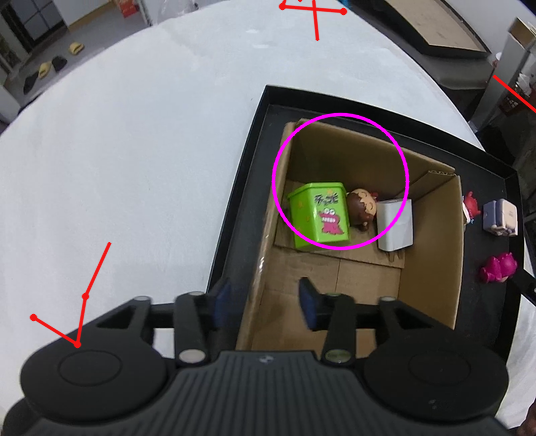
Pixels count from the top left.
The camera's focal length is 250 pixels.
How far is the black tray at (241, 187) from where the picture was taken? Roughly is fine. It's roughly 26 cm from the lens.
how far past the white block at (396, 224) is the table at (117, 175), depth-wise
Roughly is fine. About 7 cm further away.
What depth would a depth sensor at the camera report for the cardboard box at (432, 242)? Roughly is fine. It's 19 cm away.
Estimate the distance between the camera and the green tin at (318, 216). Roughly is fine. Approximately 20 cm.
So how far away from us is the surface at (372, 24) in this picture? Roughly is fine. It's roughly 41 cm from the lens.
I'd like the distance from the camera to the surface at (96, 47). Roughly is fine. I'd say 107 cm.
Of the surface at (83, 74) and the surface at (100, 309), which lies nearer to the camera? That's the surface at (100, 309).
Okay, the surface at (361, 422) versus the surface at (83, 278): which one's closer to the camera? That's the surface at (361, 422).
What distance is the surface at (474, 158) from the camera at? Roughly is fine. That's 26 cm.
